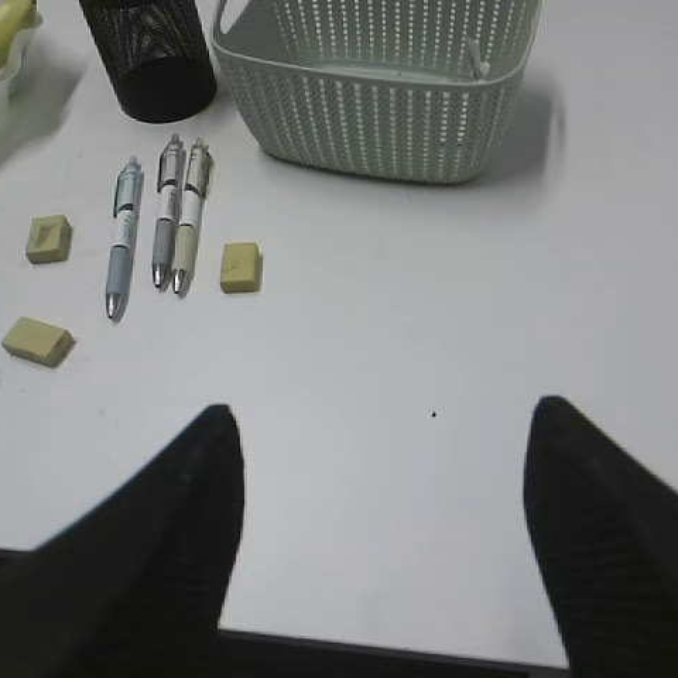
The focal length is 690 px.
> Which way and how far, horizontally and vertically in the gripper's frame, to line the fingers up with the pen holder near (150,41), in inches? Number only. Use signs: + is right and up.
(-6.0, 1.7)
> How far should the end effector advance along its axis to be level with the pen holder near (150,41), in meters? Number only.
0.418
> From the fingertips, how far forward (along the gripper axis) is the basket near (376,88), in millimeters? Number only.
322
